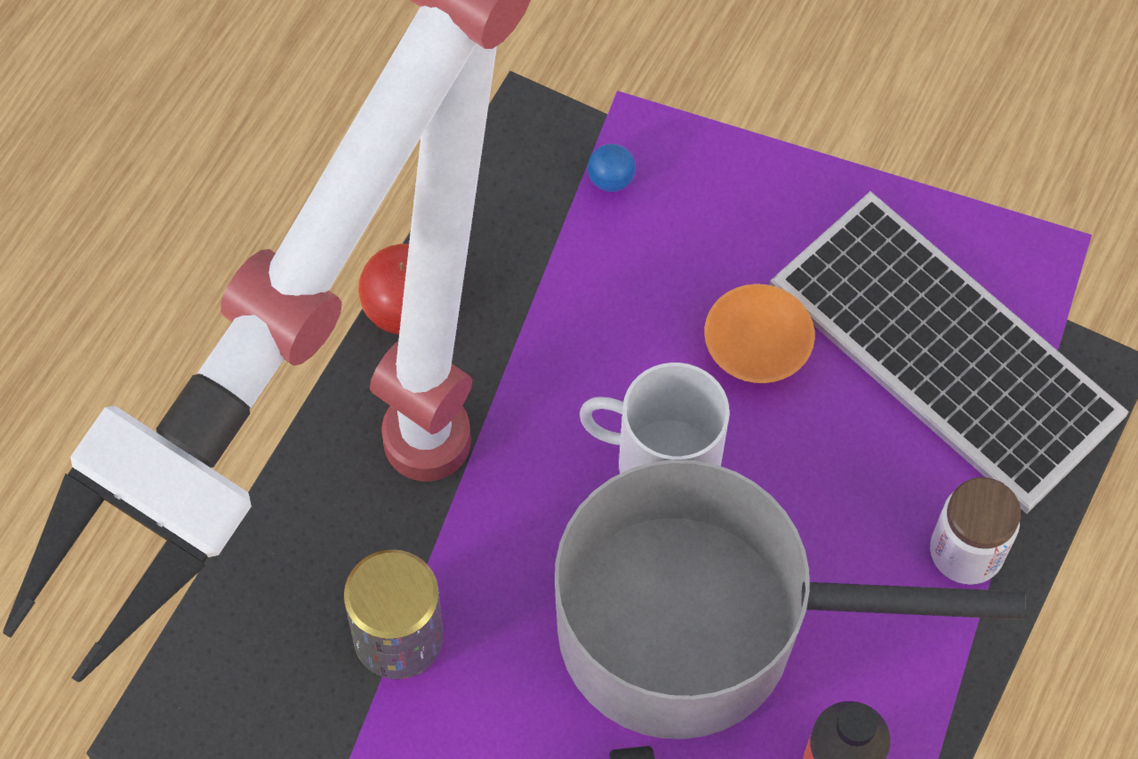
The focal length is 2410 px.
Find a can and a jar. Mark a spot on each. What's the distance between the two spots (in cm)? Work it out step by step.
Can: pixel (394, 613), depth ≈ 187.3 cm
Jar: pixel (975, 531), depth ≈ 192.4 cm
Difference in the image plane ≈ 46.5 cm
Depth difference = 192.4 - 187.3 = 5.1 cm
Distance = √(difference in the image plane² + depth difference²) = √(46.5² + 5.1²) = 46.8 cm
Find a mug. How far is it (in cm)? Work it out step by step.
Position in the image: (666, 417)
Opposite edges: (581, 422), (728, 412)
Apparent size = √((728 - 581)² + (422 - 412)²) = 147 px
Actual size ≈ 12.5 cm
Depth = focal length · actual size / apparent size = 2410 · 12.5 / 147 = 204.9 cm
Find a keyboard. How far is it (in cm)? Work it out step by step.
Position in the image: (949, 350)
Opposite edges: (821, 235), (1078, 463)
Apparent size = √((1078 - 821)² + (463 - 235)²) = 344 px
Actual size ≈ 30.1 cm
Depth = focal length · actual size / apparent size = 2410 · 30.1 / 344 = 210.9 cm
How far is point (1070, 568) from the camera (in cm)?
298.1
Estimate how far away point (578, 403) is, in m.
2.072
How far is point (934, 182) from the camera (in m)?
3.213
